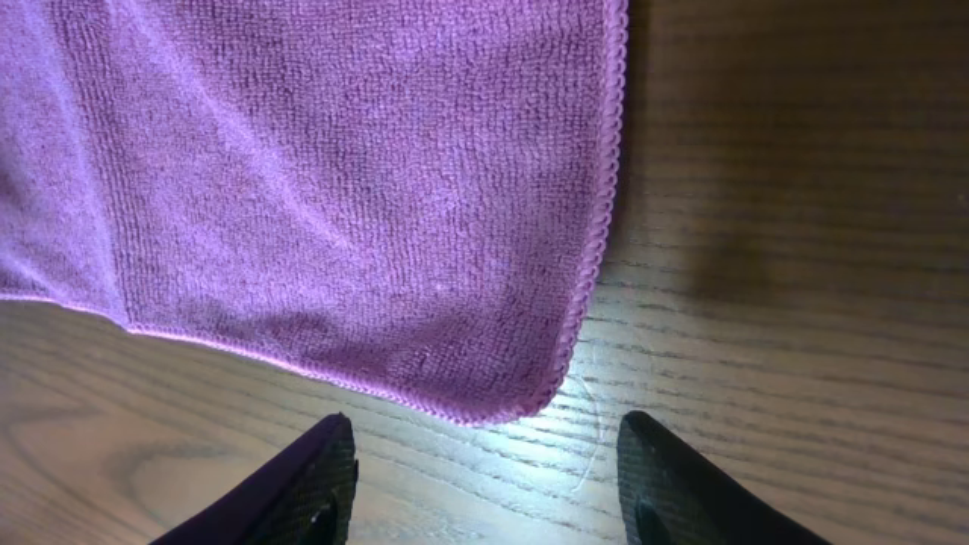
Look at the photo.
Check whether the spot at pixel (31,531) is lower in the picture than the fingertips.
Yes.

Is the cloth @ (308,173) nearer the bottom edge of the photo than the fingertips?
No.

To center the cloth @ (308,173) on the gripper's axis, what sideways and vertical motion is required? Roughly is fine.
Left by 45 mm, then up by 41 mm.

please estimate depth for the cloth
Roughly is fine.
128 mm.

